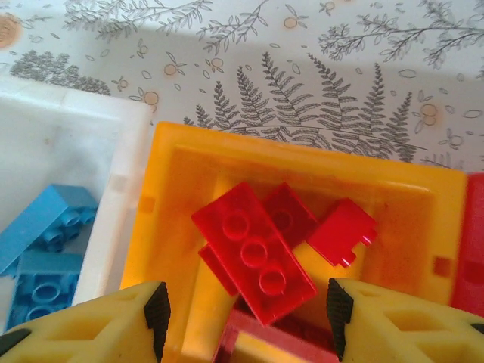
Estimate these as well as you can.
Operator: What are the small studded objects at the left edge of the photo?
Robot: Blue toy building bricks
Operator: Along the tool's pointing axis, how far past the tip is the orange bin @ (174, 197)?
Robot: 4.3 centimeters
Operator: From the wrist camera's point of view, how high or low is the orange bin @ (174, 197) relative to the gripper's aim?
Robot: up 1.2 centimeters
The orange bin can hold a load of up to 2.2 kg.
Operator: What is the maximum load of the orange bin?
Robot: 2.2 kg
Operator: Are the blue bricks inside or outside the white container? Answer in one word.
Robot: Inside
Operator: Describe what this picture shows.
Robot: A gripper's two fingers reach over an orange bin holding red toy bricks, beside a white bin with blue bricks, on a surface printed with ferns and other plants.
